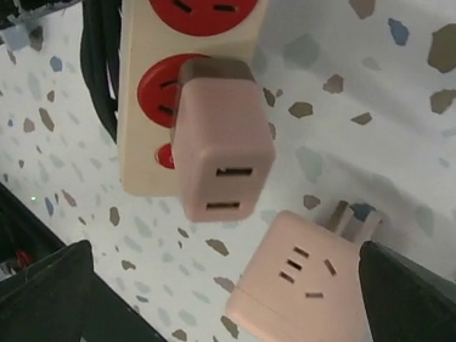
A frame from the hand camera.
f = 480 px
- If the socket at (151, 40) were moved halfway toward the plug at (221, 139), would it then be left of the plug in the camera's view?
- Yes.
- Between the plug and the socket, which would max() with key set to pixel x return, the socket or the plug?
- The plug.
